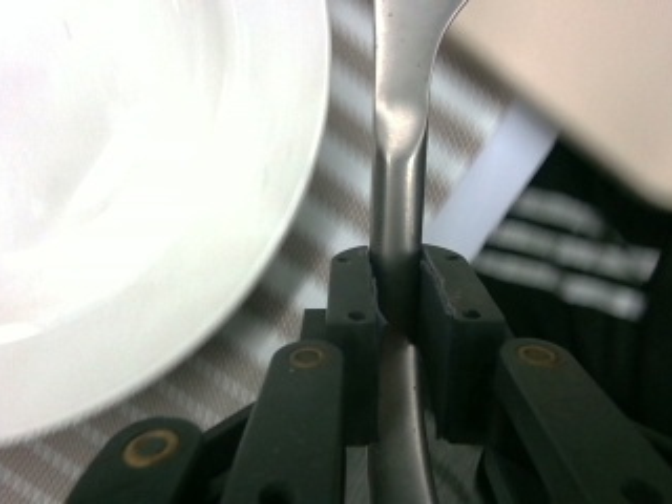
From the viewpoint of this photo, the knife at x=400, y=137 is 92 millimetres away.
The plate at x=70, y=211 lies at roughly 147 millimetres from the camera.
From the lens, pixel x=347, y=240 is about 158 millimetres away.
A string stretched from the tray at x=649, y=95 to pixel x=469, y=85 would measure 68 millimetres.
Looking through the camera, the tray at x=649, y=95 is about 161 millimetres away.
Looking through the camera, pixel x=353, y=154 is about 157 millimetres away.
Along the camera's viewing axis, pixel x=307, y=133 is 150 millimetres out.
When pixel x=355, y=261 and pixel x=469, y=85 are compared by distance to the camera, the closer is pixel x=355, y=261.
